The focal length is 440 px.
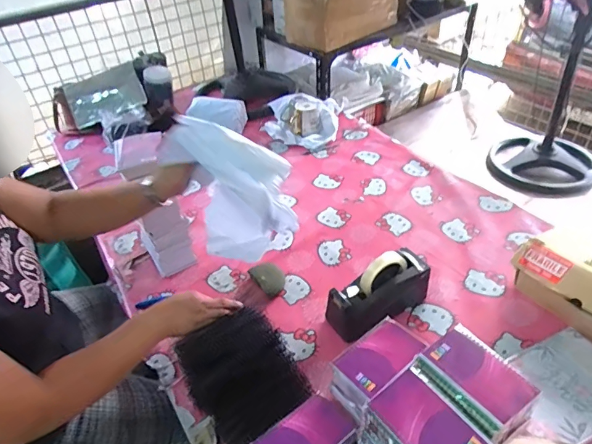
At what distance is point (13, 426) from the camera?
553 mm

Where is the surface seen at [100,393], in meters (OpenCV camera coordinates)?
(-0.286, 0.251, 0.645)

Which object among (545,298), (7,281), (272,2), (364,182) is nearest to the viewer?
(7,281)

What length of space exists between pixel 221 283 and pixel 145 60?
1.257 meters

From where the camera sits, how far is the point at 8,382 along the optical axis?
1.736 feet

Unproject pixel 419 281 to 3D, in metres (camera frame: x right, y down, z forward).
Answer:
(0.245, 0.118, 0.874)

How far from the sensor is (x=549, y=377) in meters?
0.767

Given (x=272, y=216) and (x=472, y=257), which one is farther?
(x=472, y=257)

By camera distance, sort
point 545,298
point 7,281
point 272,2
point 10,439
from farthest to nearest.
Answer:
point 272,2 → point 545,298 → point 7,281 → point 10,439

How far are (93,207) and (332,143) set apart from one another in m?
0.908

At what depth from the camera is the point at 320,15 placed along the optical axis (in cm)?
171.9

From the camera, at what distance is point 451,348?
0.626 meters

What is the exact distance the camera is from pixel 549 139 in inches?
79.29

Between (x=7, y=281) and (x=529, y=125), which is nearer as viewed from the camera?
(x=7, y=281)

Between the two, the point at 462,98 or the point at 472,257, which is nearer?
the point at 472,257

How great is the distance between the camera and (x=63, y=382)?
578mm

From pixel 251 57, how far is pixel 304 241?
153.5 centimetres

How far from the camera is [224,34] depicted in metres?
2.277

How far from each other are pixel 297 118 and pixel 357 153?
257 mm

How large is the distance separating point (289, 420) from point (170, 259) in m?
0.512

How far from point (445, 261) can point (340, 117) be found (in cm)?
82.0

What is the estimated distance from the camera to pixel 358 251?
42.14 inches

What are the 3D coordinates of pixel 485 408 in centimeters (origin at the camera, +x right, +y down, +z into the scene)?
(24.1, 23.8, 56.2)
